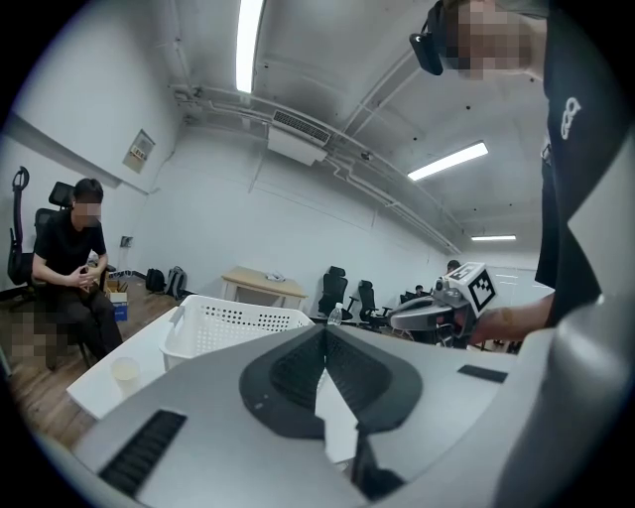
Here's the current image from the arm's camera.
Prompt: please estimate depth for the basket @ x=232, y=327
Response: 0.387 m.

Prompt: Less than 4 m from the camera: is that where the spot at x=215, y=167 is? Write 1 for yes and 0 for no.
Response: 1

